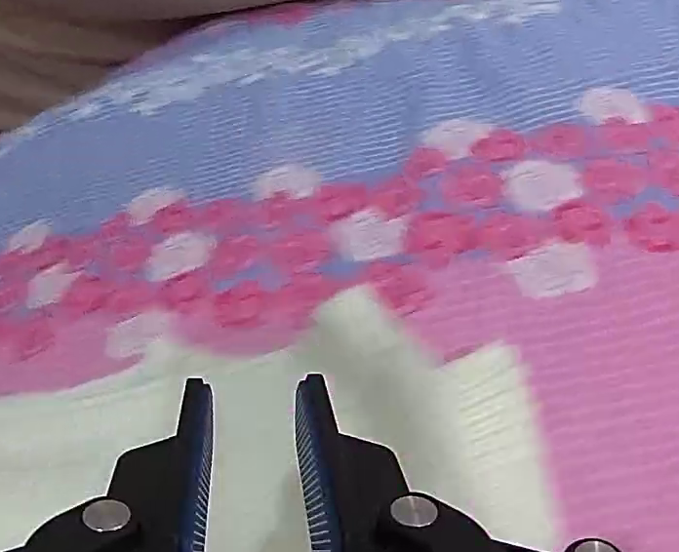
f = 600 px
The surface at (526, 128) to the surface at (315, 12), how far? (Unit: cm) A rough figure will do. 29
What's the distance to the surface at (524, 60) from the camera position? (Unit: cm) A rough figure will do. 36
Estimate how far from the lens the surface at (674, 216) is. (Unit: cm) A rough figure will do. 24
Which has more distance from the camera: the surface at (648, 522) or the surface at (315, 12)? surface at (315, 12)
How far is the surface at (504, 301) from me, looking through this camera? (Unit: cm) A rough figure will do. 24
